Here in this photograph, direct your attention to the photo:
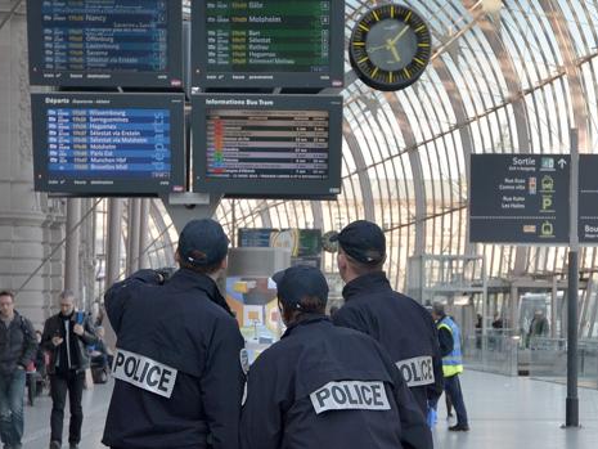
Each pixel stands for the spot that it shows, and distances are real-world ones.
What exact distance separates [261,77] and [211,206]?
3.34 ft

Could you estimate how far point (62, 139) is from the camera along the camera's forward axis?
1219 cm

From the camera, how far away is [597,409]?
83.9ft

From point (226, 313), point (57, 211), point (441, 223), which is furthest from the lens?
point (441, 223)

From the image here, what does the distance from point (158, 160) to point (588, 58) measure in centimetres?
3740

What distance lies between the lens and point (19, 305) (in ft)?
111

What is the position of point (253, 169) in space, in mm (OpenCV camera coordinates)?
(-334, -410, 12265)

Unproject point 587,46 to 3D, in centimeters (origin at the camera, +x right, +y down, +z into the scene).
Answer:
(834, -514, 4786)

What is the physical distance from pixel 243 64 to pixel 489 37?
153 feet

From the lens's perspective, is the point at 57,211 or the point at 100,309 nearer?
the point at 57,211

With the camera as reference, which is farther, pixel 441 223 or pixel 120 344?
pixel 441 223

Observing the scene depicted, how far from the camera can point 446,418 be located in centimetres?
2371

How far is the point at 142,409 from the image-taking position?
6.51 metres

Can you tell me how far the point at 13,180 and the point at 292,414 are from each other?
28624 mm

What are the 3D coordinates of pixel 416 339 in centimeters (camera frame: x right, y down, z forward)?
(53, 52, 752)

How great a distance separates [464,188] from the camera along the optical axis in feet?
228

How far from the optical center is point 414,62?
13.0 metres

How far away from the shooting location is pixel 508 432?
2096 cm

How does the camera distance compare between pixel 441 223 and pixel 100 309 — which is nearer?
pixel 100 309

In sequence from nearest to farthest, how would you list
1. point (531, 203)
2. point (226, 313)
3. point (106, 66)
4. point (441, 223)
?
point (226, 313)
point (106, 66)
point (531, 203)
point (441, 223)

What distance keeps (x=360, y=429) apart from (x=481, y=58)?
55726mm

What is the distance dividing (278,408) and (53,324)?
1136cm

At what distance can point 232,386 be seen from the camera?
640 centimetres
